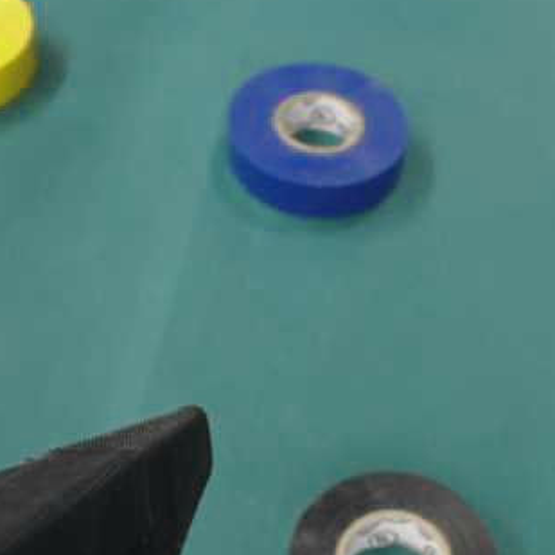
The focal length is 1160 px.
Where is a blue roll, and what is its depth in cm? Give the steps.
Location: (320, 133)
Edges: (230, 140), (406, 140)
Apparent size = 406 - 230 = 176 px
Actual size: about 7.0 cm
Distance from the camera = focal length * actual size / apparent size = 1160 * 7.0 / 176 = 46.1 cm
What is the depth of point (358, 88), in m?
0.483
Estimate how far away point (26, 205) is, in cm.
44.6
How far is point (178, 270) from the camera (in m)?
0.438
